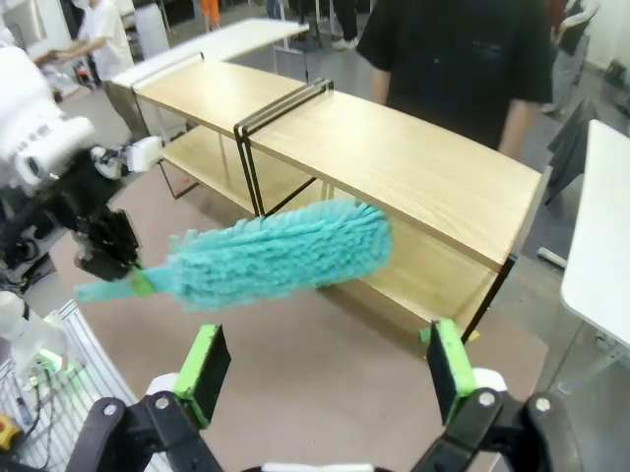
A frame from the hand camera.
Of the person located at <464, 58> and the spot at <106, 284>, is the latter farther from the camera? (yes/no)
No.
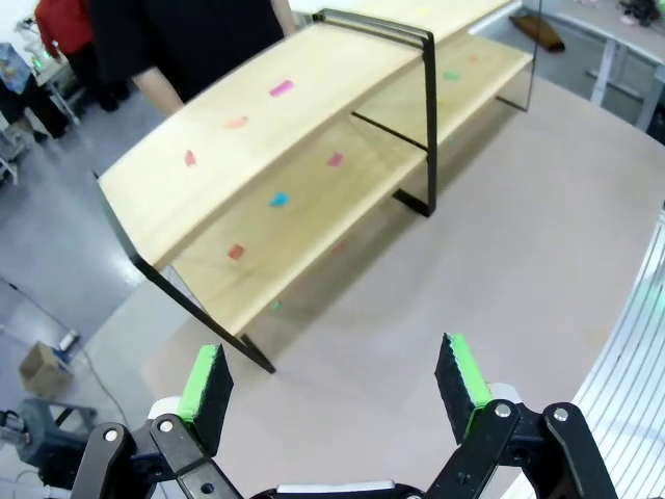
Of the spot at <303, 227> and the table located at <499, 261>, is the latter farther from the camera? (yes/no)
Yes.
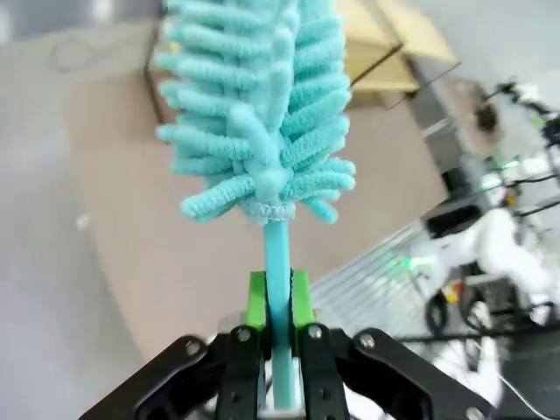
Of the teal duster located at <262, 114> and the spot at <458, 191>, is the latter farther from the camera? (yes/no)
Yes.
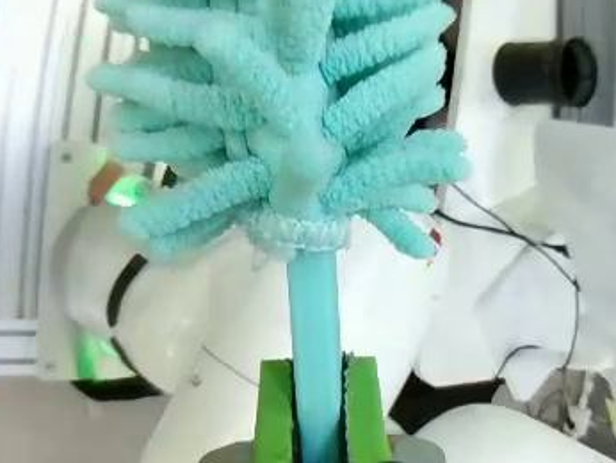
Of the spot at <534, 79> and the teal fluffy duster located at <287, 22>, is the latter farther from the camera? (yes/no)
No.
